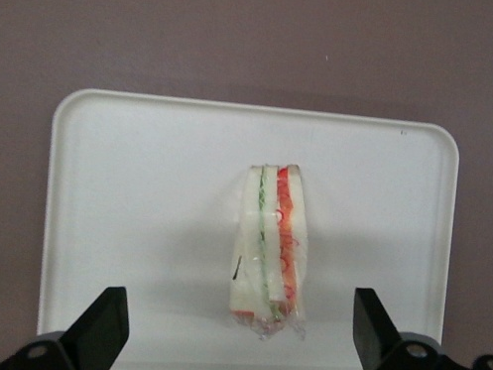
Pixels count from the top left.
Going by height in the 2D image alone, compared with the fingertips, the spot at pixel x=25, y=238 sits higher.
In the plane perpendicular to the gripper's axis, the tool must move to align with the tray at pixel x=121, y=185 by 4.8 inches left and 0.3 inches up.
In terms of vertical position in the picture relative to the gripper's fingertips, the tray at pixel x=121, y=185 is further up.
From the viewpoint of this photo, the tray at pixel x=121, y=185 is 13.6 inches away.
